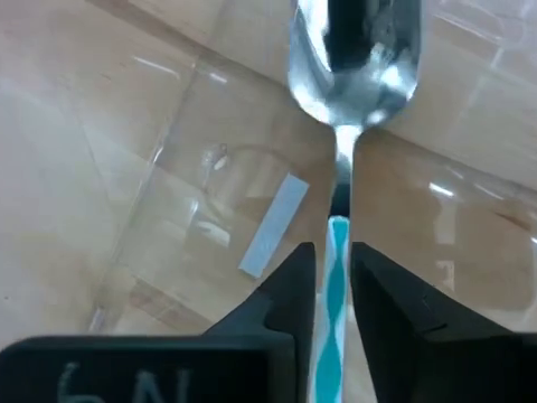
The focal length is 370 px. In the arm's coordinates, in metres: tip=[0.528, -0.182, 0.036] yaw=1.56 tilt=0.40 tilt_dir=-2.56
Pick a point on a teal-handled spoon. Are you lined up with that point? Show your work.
Teal-handled spoon: at (344, 134)
Spot straight below the gripper: (349, 247)
Error right in the picture: about -0.001 m
Error up in the picture: about 0.039 m
Picture right, in the arm's axes = (cos(yaw), sin(yaw)) = (cos(1.56), sin(1.56)) = (0.011, 1.000)
Picture up, in the arm's axes = (-sin(yaw), cos(yaw)) = (-1.000, 0.011)
Move = error right * picture right + error up * picture up = -0.001 * (0.011, 1.000) + 0.039 * (-1.000, 0.011) = (-0.039, -0.001) m
Target = tip + move = (0.528, -0.182) + (-0.039, -0.001) = (0.489, -0.183) m
Distance to move = sqrt((-0.039)^2 + (-0.001)^2) = 0.039 m
Lined up (within 0.02 m)? 0.039 >= 0.02, so no
